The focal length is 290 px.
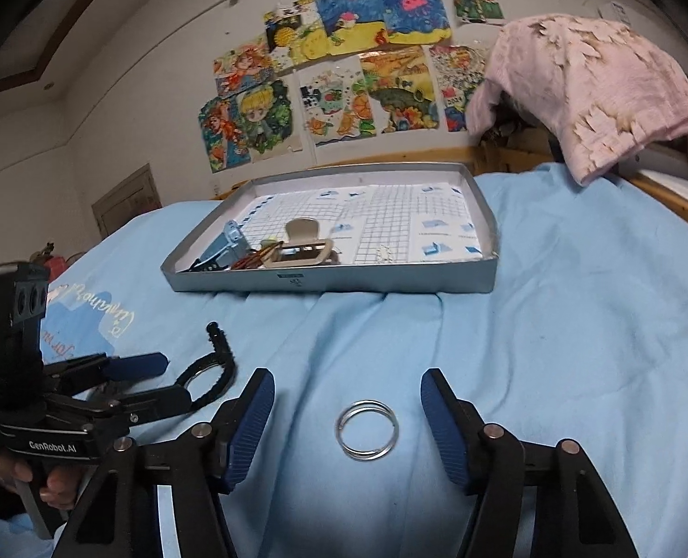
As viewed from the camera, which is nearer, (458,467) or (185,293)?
(458,467)

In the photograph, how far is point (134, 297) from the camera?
299 mm

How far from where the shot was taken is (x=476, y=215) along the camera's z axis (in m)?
0.28

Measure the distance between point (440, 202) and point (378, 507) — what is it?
1.067 feet

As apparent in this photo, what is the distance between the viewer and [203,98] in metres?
1.08

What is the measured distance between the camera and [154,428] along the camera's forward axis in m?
0.13

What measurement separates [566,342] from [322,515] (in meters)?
0.13

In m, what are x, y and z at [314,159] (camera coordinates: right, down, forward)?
(-0.126, -0.510, 1.139)

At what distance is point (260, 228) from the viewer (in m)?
0.36

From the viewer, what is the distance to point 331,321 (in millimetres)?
201

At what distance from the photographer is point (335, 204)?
14.79 inches

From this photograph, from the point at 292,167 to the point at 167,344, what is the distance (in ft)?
3.62

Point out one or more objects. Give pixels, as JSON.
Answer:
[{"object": "silver double ring", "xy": [366, 431]}]

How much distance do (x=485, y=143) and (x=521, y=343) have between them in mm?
1012

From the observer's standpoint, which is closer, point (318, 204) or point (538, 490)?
point (538, 490)

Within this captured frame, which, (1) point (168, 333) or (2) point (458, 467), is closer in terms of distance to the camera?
(2) point (458, 467)

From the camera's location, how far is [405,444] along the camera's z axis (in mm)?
108

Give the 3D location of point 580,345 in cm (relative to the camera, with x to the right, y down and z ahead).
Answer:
(10.9, 2.8, 9.7)
